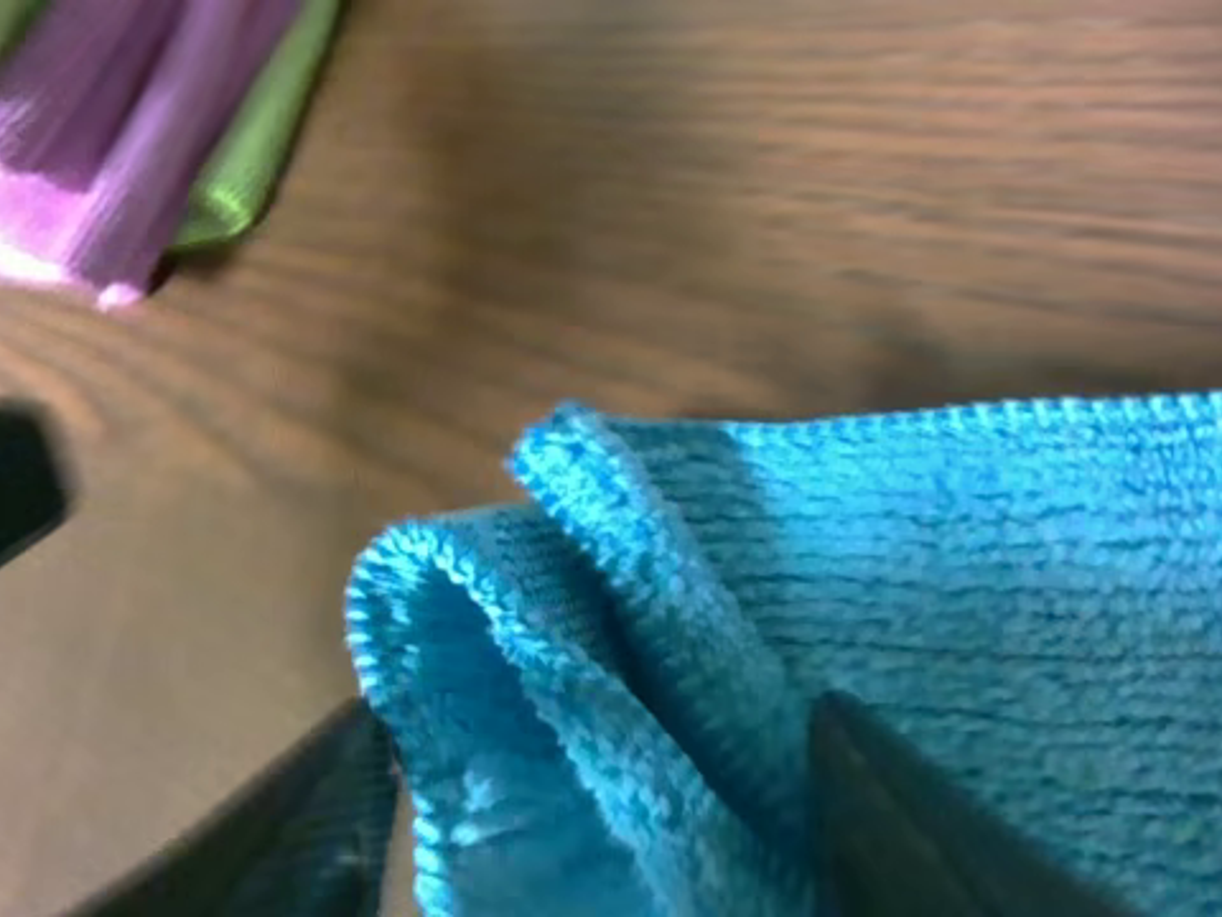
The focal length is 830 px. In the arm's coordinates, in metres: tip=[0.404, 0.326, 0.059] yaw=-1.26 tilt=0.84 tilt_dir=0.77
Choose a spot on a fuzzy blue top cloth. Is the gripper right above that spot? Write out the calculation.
Fuzzy blue top cloth: pixel (1090, 576)
Spot straight below the gripper: (586, 758)
Error right in the picture ≈ 0.058 m
Error up in the picture ≈ 0.024 m
Picture right, in the arm's axes = (cos(yaw), sin(yaw)) = (cos(-1.26), sin(-1.26)) = (0.306, -0.952)
Picture up, in the arm's axes = (-sin(yaw), cos(yaw)) = (0.952, 0.306)
Move = error right × picture right + error up × picture up = 0.058 × (0.306, -0.952) + 0.024 × (0.952, 0.306) = (0.041, -0.048) m
Target = tip + move = (0.404, 0.326) + (0.041, -0.048) = (0.445, 0.278) m
Length of the move = √(0.041² + (-0.048)²) = 0.063 m
Lined up (within 0.02 m)? 0.063 ≥ 0.02, so no
